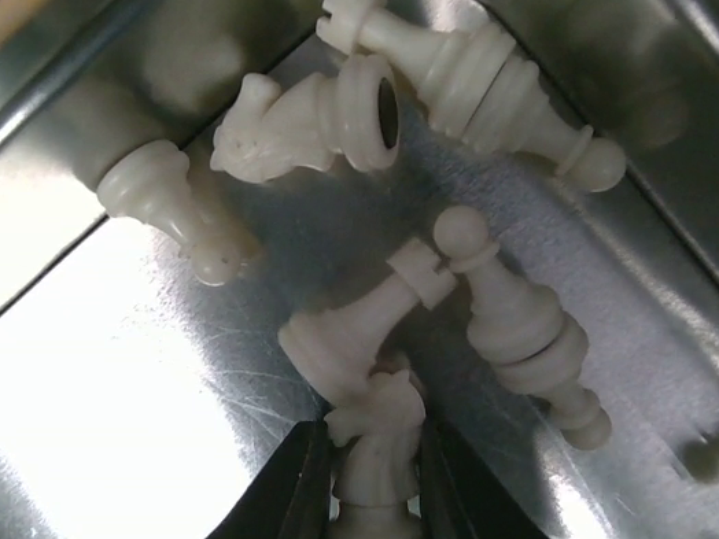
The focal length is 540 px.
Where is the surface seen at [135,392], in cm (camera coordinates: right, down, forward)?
(-4.3, 2.4, 10.3)

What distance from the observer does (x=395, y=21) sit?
3.14 inches

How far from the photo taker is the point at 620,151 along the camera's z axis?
8.0 centimetres

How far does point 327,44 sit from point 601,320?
0.067m

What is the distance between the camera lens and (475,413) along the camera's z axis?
98 mm

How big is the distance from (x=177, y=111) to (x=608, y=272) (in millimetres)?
76

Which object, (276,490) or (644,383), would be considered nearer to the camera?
(276,490)

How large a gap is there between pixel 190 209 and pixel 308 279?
0.024 m

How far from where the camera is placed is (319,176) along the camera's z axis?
9.5 centimetres

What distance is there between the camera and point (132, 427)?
0.341 feet

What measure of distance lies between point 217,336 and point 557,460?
67 millimetres

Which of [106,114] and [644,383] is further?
[644,383]

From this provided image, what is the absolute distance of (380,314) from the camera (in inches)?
3.38

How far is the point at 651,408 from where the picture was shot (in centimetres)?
9.4

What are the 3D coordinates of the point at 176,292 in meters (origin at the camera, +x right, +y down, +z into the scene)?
(-0.034, 0.004, 0.100)

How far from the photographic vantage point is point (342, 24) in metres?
0.080

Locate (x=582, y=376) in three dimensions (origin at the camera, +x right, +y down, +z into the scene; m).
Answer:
(0.039, 0.019, 0.094)

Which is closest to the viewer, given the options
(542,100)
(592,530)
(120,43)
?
(120,43)

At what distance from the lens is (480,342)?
0.084m

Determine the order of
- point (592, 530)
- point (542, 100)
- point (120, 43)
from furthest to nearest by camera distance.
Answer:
point (592, 530), point (542, 100), point (120, 43)

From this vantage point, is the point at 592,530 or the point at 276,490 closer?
the point at 276,490

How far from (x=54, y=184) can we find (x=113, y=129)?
0.011 metres

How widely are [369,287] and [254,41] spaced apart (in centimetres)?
4.5
